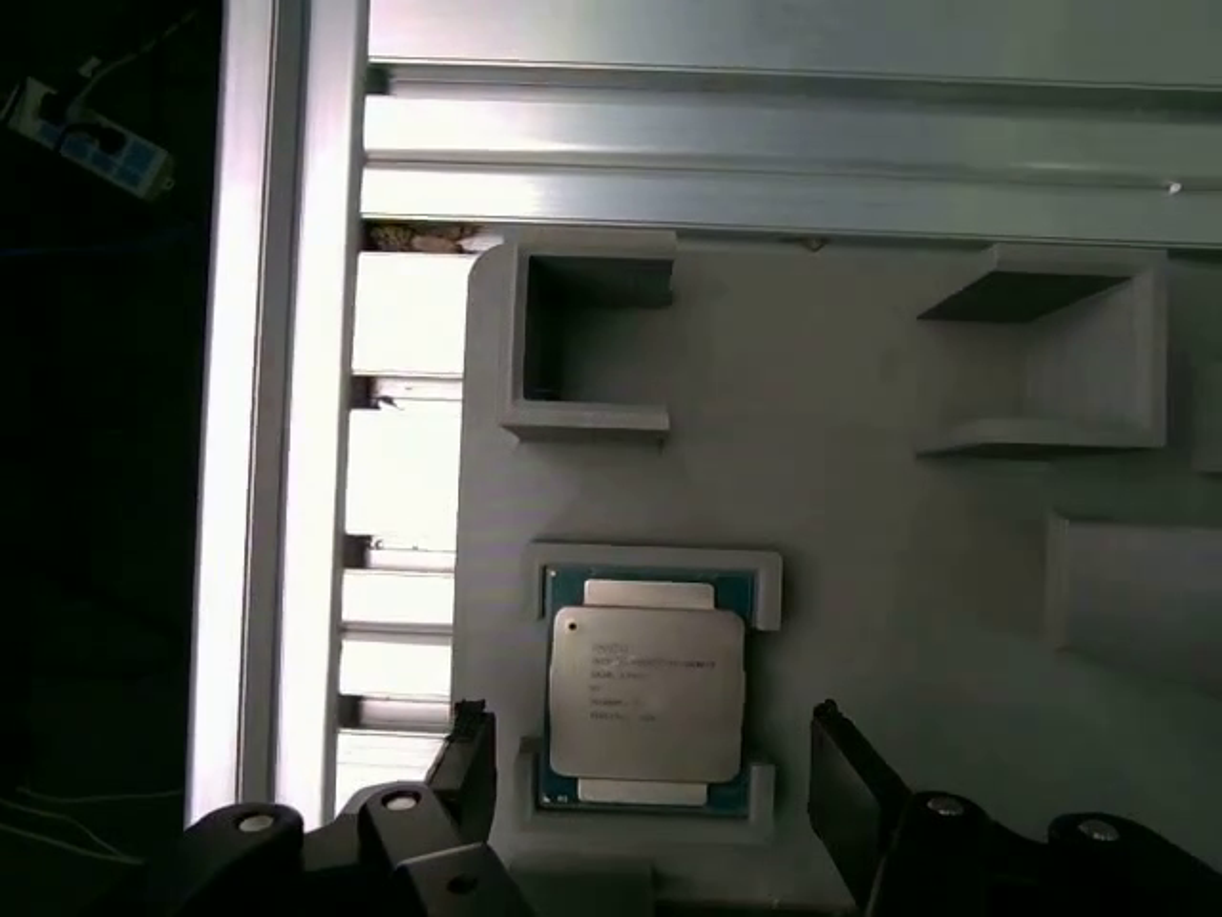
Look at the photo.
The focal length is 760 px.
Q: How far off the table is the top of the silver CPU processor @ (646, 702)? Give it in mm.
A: The top of the silver CPU processor @ (646, 702) is 16 mm above the table.
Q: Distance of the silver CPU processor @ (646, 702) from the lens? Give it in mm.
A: The camera sees the silver CPU processor @ (646, 702) at a depth of 166 mm.
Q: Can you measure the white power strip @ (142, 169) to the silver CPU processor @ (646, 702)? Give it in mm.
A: The actual distance between the white power strip @ (142, 169) and the silver CPU processor @ (646, 702) is close to 1160 mm.
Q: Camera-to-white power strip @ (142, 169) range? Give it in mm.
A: Seen from the camera, the white power strip @ (142, 169) lies at a depth of 1015 mm.
